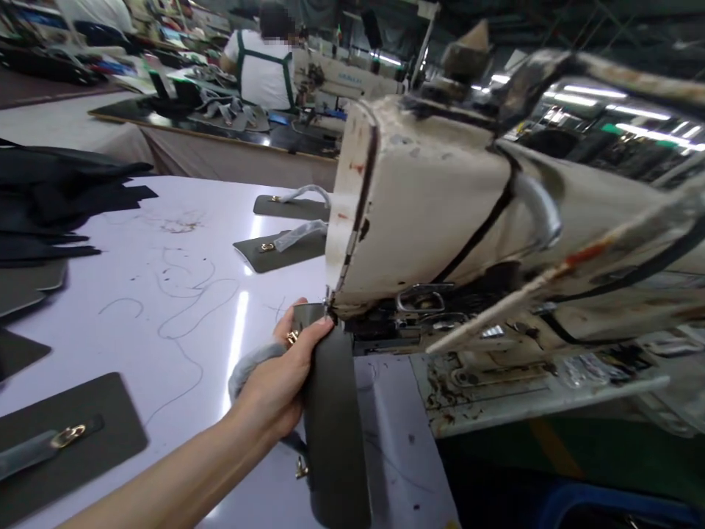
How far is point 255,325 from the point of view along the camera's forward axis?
38.3 centimetres

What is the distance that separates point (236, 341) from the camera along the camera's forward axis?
36.3cm

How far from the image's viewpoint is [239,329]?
1.239ft

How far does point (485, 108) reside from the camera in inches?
2.25

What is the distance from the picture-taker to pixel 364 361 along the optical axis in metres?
0.361

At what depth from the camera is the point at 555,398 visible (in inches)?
14.76

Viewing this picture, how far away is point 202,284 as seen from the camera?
42.5 cm

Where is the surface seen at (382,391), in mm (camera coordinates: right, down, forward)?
(44, 247, 333)

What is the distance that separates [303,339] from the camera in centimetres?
22.7

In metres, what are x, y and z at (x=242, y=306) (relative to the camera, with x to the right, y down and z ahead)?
(-0.178, 0.092, 0.403)

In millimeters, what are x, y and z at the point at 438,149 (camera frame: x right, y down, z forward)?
(22, -39, 57)

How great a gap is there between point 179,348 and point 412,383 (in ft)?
1.124

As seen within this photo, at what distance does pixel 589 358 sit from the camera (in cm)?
42.8
